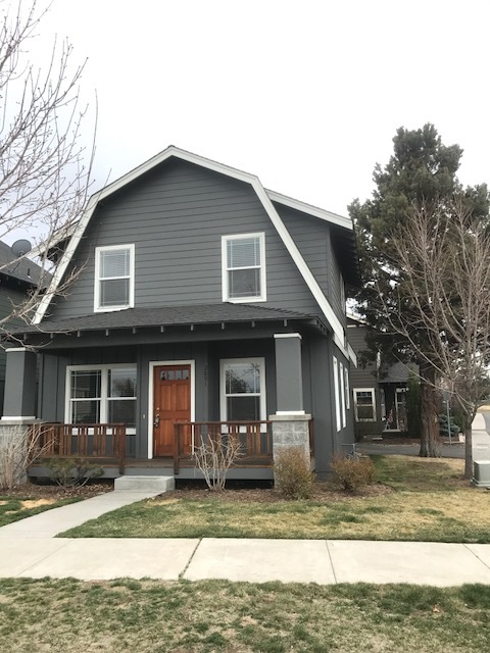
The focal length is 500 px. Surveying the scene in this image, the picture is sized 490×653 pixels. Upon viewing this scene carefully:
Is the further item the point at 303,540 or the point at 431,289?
the point at 431,289

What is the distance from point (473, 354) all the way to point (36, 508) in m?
9.62

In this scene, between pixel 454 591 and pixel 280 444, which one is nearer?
pixel 454 591

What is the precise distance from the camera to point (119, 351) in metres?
12.3

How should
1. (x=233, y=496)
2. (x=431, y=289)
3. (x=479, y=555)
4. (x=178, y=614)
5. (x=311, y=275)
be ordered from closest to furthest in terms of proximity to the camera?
(x=178, y=614) → (x=479, y=555) → (x=233, y=496) → (x=311, y=275) → (x=431, y=289)

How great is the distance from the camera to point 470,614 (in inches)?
155

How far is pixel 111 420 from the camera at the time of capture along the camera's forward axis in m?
12.1

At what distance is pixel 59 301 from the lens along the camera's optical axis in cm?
1286

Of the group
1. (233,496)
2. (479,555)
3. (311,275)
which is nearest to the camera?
(479,555)

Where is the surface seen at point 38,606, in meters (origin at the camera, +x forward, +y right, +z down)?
(4.20, -1.72, 2.33)

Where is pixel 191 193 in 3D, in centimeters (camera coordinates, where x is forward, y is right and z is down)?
(1255, -134, -332)

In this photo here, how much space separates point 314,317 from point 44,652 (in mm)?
7458

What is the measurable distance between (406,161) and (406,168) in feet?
2.51

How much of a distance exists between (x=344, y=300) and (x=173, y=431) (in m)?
8.50

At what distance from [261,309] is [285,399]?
2.26 metres

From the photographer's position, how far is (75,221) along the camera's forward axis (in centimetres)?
542

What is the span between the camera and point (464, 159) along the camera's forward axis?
691 inches

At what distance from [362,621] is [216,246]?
948cm

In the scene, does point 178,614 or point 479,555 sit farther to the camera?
point 479,555

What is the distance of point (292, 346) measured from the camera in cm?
980

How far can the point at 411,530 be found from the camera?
657cm

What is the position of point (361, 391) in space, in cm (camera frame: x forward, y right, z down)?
(2927, 679, 377)

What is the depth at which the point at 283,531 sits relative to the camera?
654cm
